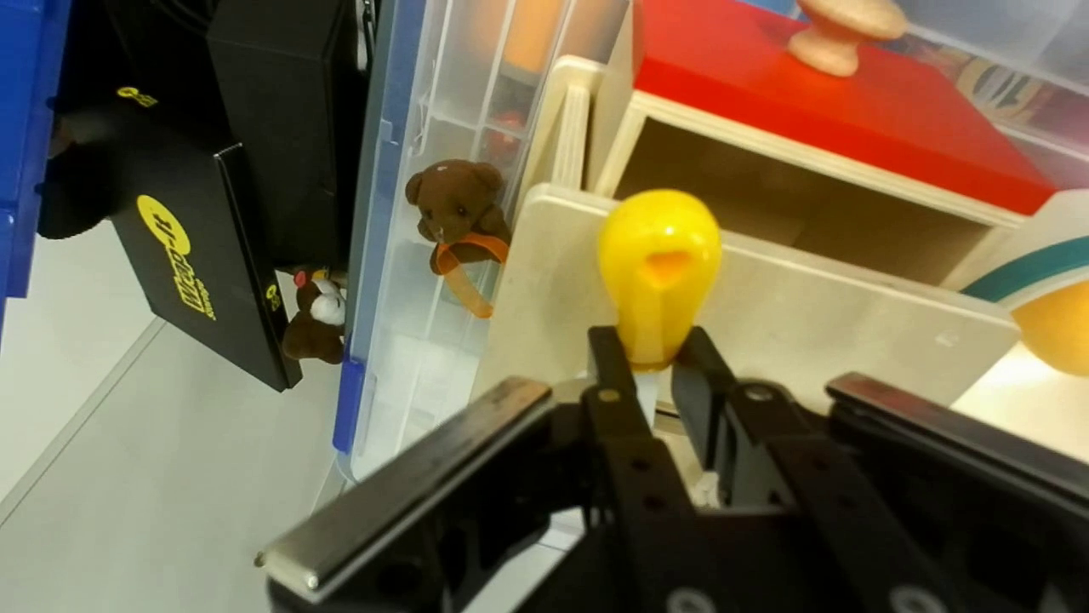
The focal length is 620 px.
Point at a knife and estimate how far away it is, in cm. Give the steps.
Location: (658, 238)
Opposite edges: (602, 279), (695, 320)
Span in the image = √((695 − 602)² + (320 − 279)²) = 102 px
True span ≈ 2.5 cm
Distance = focal length × true span ÷ span in the image = 620 × 2.5 ÷ 102 = 15.2 cm
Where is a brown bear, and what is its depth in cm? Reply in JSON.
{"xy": [458, 203], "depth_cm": 27.0}
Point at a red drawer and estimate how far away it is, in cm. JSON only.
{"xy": [816, 102], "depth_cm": 16.0}
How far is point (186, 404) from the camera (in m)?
1.09
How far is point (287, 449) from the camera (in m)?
1.08
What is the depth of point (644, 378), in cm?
17.1
